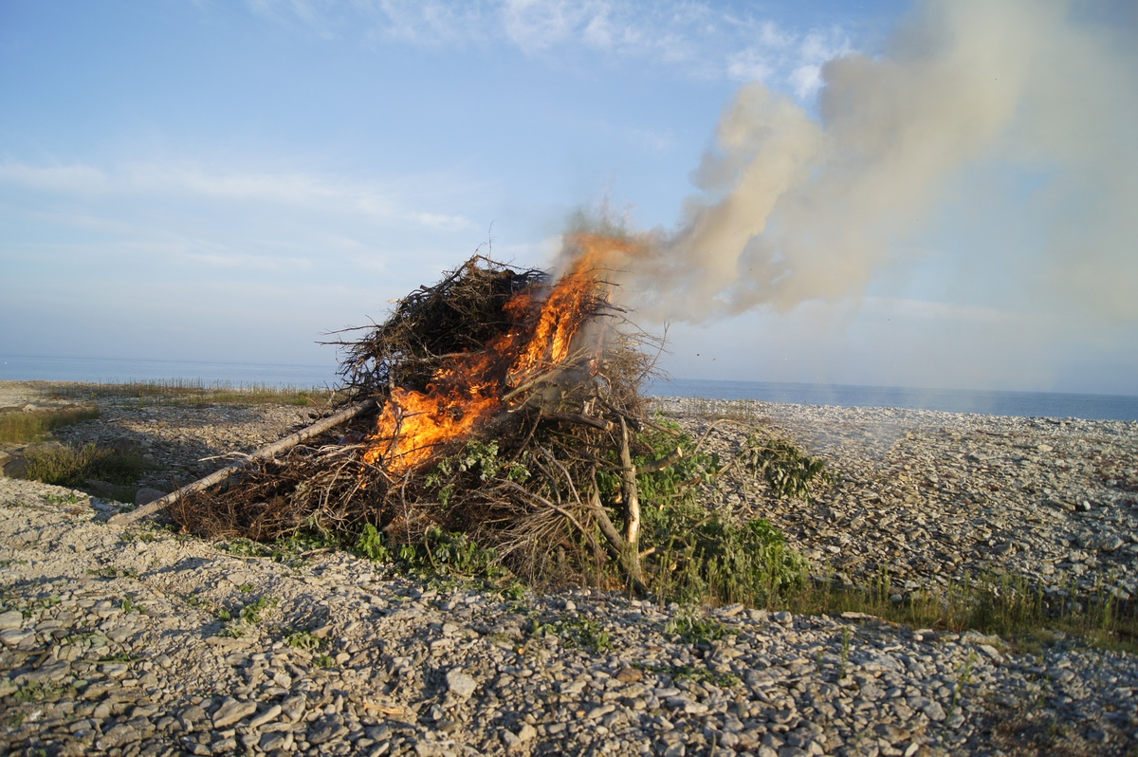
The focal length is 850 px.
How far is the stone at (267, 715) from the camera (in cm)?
380.0
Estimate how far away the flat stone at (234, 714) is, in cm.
382.0
